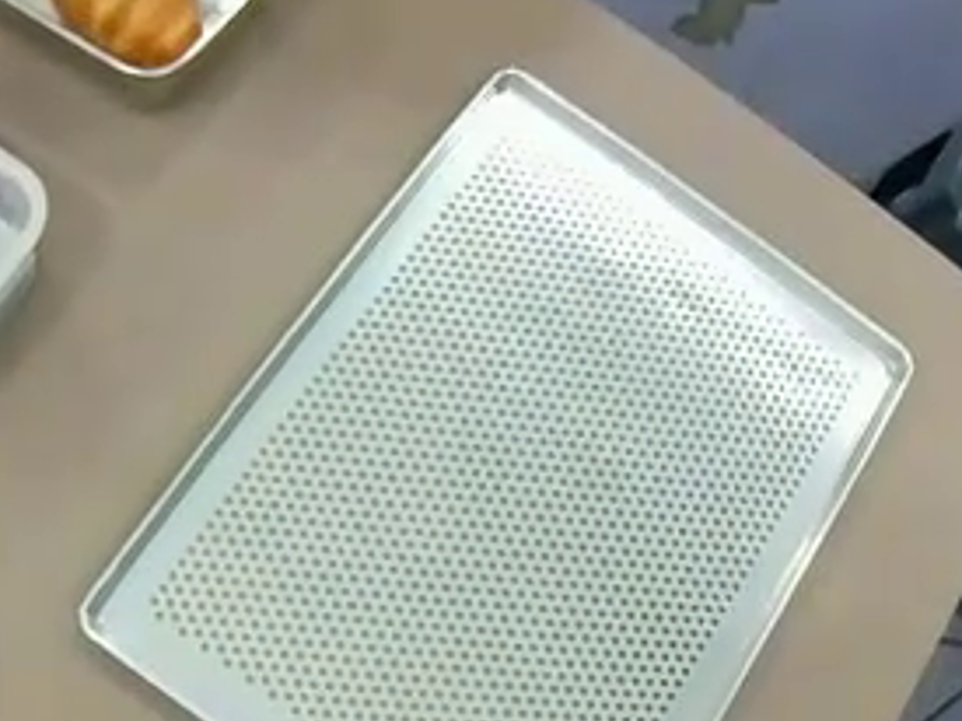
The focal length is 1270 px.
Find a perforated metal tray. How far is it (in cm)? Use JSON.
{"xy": [474, 565], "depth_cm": 66.4}
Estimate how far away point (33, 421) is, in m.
0.641
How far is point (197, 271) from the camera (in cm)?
67.5
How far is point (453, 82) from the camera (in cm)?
73.0
